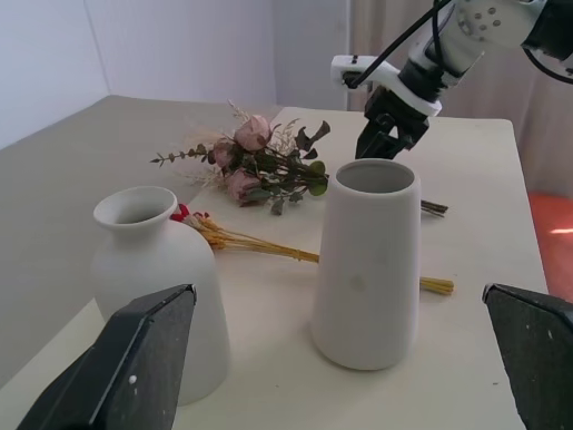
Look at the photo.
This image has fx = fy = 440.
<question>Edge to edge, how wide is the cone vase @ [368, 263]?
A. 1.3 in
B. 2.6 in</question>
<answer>B</answer>
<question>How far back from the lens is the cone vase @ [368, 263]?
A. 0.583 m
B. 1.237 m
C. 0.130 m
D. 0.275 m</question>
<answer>D</answer>
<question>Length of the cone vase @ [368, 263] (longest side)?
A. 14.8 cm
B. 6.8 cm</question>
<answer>A</answer>
